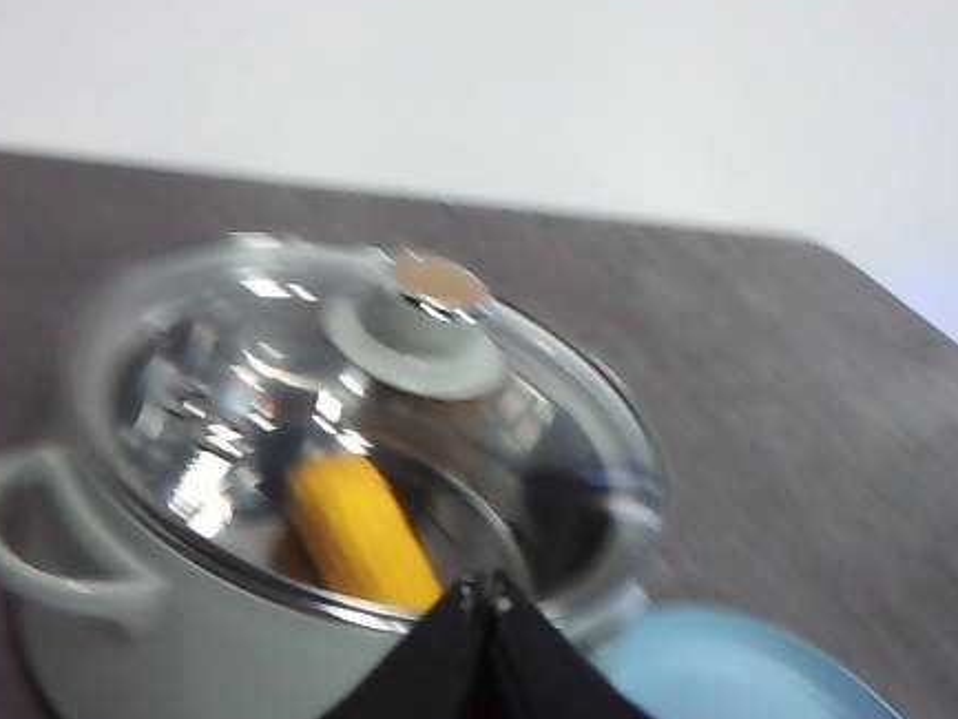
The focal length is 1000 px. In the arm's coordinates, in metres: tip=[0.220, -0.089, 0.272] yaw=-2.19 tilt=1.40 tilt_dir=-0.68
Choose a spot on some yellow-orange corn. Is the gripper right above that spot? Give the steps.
Yellow-orange corn: pixel (363, 529)
Spot straight below the gripper: below the picture
Error right in the picture ≈ 0.005 m
Error up in the picture ≈ 0.229 m
Picture right, in the arm's axes = (cos(yaw), sin(yaw)) = (cos(-2.19), sin(-2.19)) = (-0.580, -0.814)
Picture up, in the arm's axes = (-sin(yaw), cos(yaw)) = (0.814, -0.580)
Move = error right × picture right + error up × picture up = 0.005 × (-0.580, -0.814) + 0.229 × (0.814, -0.580) = (0.184, -0.137) m
Goal = tip + move = (0.220, -0.089) + (0.184, -0.137) = (0.404, -0.226) m
Distance to move = √(0.184² + (-0.137)²) = 0.229 m
Lined up (within 0.02 m)? 0.229 ≥ 0.02, so no
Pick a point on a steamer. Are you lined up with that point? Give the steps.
Steamer: pixel (279, 534)
Spot straight below the gripper: below the picture
Error right in the picture ≈ -0.028 m
Error up in the picture ≈ 0.249 m
Picture right, in the arm's axes = (cos(yaw), sin(yaw)) = (cos(-2.19), sin(-2.19)) = (-0.580, -0.814)
Picture up, in the arm's axes = (-sin(yaw), cos(yaw)) = (0.814, -0.580)
Move = error right × picture right + error up × picture up = -0.028 × (-0.580, -0.814) + 0.249 × (0.814, -0.580) = (0.219, -0.122) m
Goal = tip + move = (0.220, -0.089) + (0.219, -0.122) = (0.439, -0.211) m
Distance to move = √(0.219² + (-0.122)²) = 0.251 m
Lined up (within 0.02 m)? 0.251 ≥ 0.02, so no
